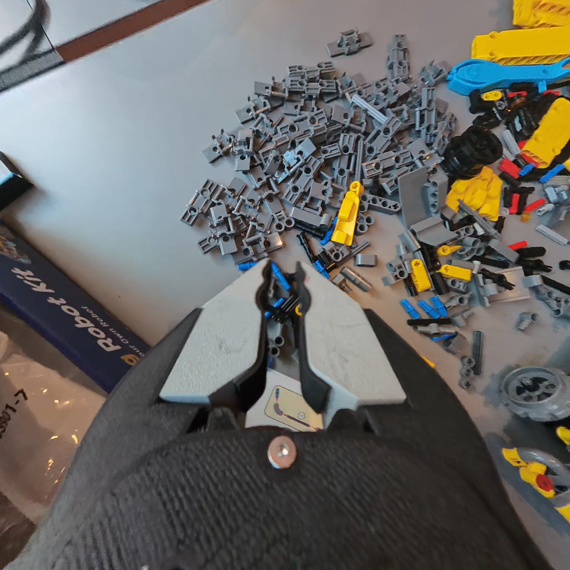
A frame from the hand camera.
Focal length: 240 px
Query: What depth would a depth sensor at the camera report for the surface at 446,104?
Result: ~195 millimeters.
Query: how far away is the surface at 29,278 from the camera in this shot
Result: ~136 millimeters.
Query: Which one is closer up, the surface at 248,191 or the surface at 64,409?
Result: The surface at 64,409.
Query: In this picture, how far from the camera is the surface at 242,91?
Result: ~195 millimeters.
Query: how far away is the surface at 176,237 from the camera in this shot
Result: ~180 millimeters.
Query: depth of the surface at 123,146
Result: ~187 millimeters.
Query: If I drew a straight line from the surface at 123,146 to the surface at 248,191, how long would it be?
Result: ~104 millimeters.
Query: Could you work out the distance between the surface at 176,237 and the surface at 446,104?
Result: ~242 millimeters.
